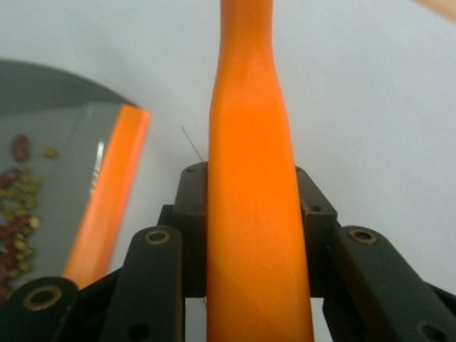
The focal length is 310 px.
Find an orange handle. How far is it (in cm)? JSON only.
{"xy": [258, 295], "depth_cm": 6.7}
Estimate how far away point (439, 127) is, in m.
0.18
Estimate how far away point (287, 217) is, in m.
0.07
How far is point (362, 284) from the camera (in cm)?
5.7
